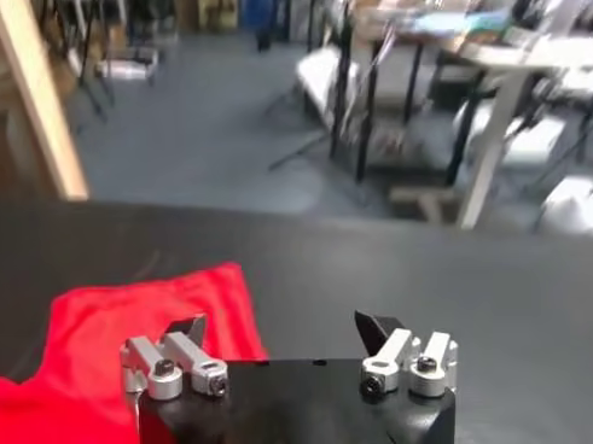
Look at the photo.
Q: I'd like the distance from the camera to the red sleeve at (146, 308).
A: About 29.9 centimeters
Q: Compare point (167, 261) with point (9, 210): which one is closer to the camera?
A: Point (167, 261)
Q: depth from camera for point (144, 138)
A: About 265.6 centimeters
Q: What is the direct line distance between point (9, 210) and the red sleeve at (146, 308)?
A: About 23.8 centimeters
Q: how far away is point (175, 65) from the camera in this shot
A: About 445.6 centimeters
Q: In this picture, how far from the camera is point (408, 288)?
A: About 33.5 centimeters
